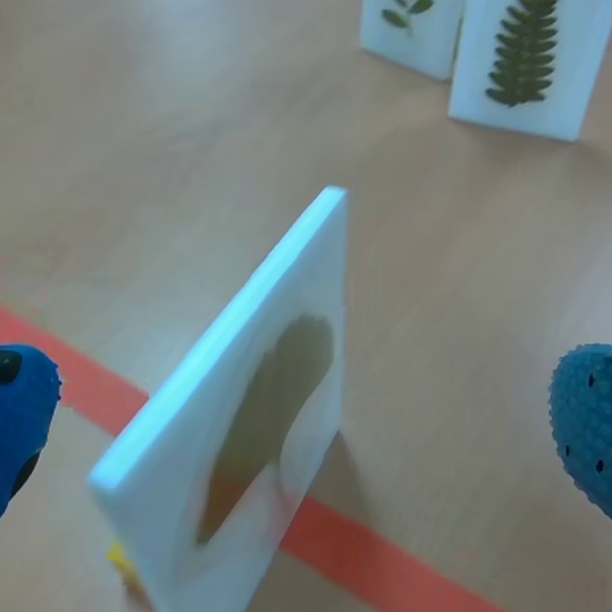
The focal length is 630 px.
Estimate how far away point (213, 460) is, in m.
0.119
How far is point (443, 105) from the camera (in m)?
0.325
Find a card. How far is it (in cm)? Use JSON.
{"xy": [233, 443], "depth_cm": 12.6}
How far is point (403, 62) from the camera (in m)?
0.351
